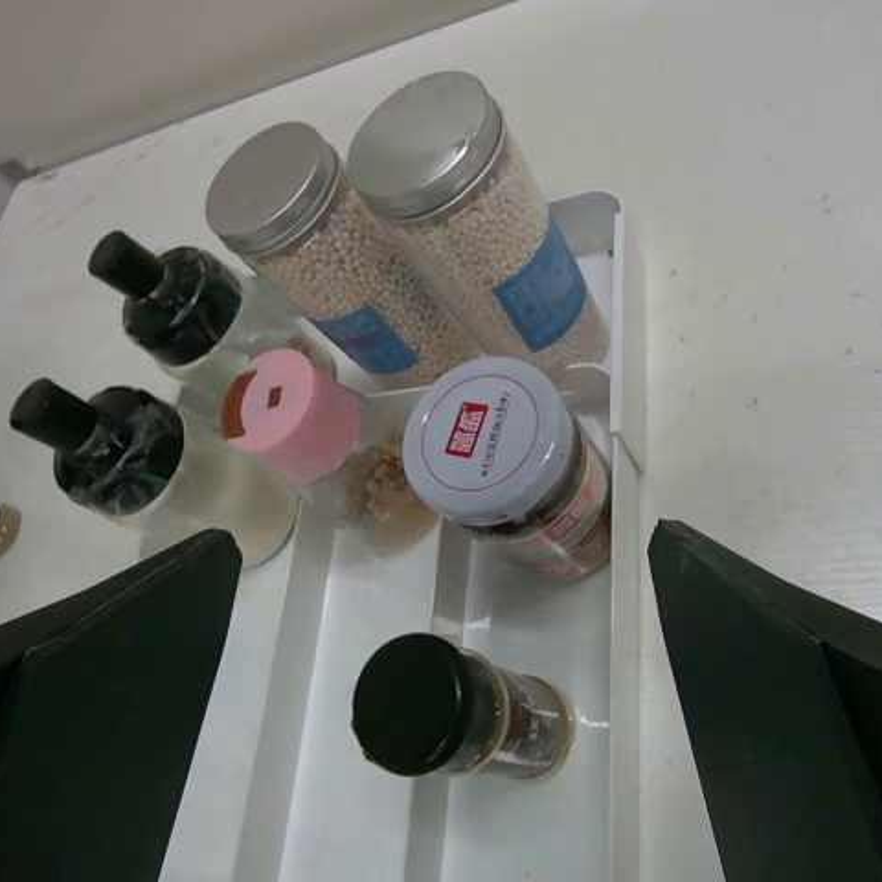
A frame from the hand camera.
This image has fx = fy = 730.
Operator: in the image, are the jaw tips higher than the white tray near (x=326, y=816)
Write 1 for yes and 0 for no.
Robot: 1.
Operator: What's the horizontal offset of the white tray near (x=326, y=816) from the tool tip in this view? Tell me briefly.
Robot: 5.8 centimetres left, approximately.
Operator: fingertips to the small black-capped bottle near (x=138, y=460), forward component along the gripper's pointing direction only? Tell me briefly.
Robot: 11.4 centimetres from the fingertips.
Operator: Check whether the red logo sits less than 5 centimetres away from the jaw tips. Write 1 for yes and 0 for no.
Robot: 0
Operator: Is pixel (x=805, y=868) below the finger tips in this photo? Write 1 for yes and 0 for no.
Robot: 1.
